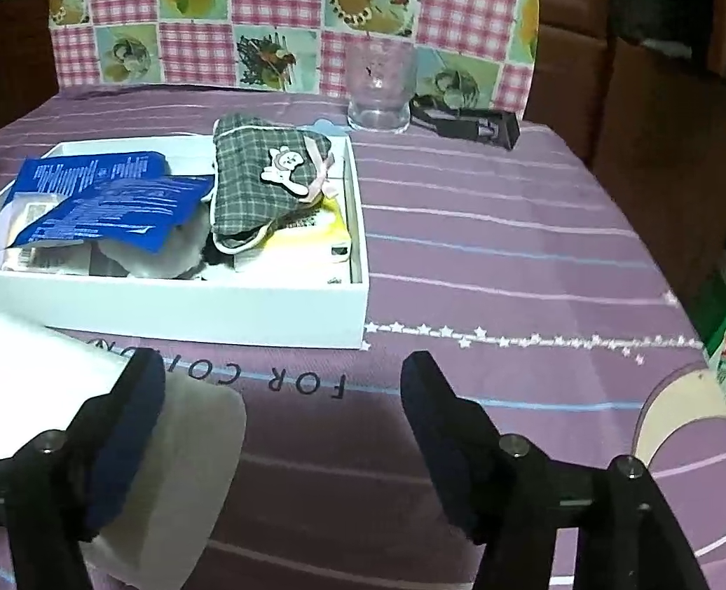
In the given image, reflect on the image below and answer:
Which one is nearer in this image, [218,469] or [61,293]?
[218,469]

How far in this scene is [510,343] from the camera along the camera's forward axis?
8.99 inches

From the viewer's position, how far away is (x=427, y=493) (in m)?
0.16

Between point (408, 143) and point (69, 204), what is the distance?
0.34 meters

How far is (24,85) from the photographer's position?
573 millimetres

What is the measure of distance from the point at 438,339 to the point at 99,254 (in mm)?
201

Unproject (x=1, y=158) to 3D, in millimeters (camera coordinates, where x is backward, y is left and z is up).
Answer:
(-379, 448, 164)

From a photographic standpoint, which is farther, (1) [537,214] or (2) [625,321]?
(1) [537,214]

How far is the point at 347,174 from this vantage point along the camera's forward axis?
1.069ft

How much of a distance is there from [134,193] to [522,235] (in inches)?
10.81

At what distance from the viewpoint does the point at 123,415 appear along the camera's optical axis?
0.08m

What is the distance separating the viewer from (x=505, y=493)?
0.07 meters

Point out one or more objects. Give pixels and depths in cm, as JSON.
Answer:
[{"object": "purple tablecloth", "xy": [496, 235], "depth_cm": 31.2}]

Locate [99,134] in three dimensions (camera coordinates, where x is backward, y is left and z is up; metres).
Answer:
(-0.435, 0.322, 0.198)

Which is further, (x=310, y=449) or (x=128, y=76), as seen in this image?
(x=128, y=76)

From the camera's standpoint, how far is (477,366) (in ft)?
0.71

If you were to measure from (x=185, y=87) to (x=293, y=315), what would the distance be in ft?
1.87

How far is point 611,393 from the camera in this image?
0.20m
